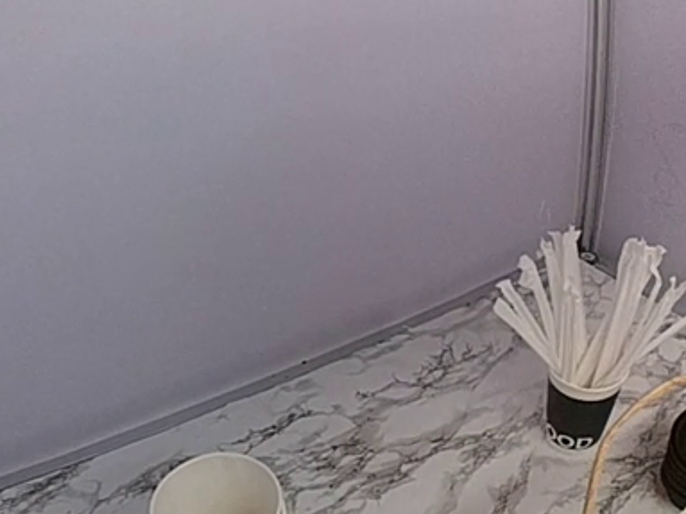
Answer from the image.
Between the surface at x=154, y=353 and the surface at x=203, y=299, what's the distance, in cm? 8.8
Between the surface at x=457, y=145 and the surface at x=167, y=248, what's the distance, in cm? 40.2
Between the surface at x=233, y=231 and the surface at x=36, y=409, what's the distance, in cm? 31.7
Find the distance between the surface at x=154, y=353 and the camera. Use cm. 68.6
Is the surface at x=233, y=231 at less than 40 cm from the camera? No
